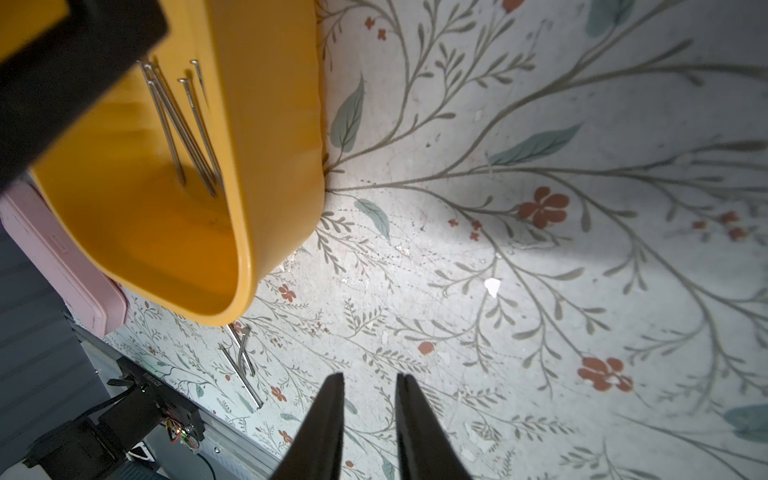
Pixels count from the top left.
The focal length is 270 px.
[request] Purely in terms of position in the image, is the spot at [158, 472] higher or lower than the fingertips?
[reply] lower
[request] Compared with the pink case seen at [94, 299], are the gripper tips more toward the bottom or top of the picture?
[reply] bottom
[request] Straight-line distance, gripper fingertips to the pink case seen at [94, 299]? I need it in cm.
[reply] 40.1 centimetres
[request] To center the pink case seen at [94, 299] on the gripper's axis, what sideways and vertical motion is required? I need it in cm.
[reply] 33.4 centimetres left / 11.9 centimetres down
